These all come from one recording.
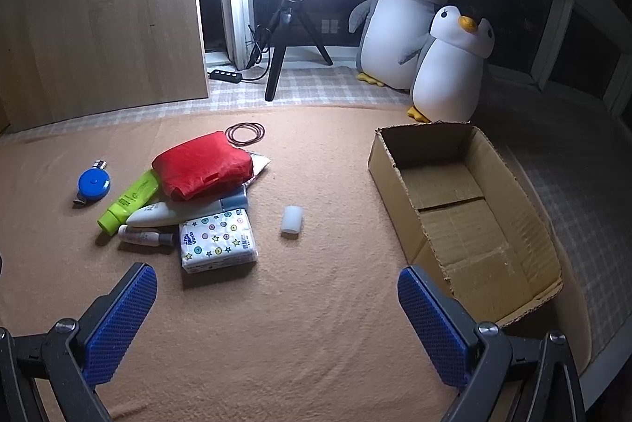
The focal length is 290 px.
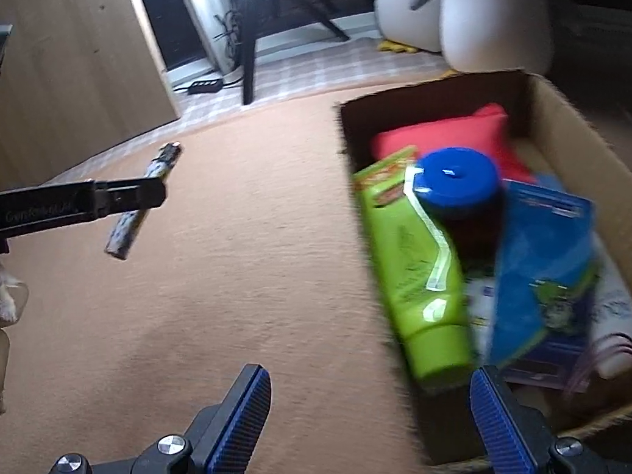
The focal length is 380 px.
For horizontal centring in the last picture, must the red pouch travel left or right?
left
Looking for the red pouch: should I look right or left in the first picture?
left
